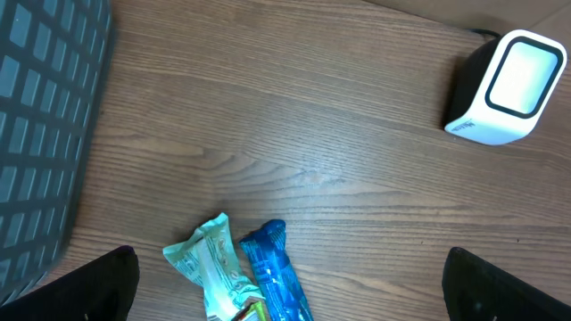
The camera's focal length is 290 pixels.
Operator: what depth is the green packet at (202, 258) at
Reply in plain English.
Robot: The camera is separated from the green packet at (202, 258) by 31.2 cm.
Operator: how much to nudge the hand left or right for the blue snack packet at (262, 244)
Reply in plain English.
Robot: Taken left-right from the claw, the blue snack packet at (262, 244) is located 2.7 cm to the left.
Operator: Determine if the end effector, advanced 9 cm along its pointing direction, would still be short of the blue snack packet at (262, 244). Answer yes or no.
Robot: Yes
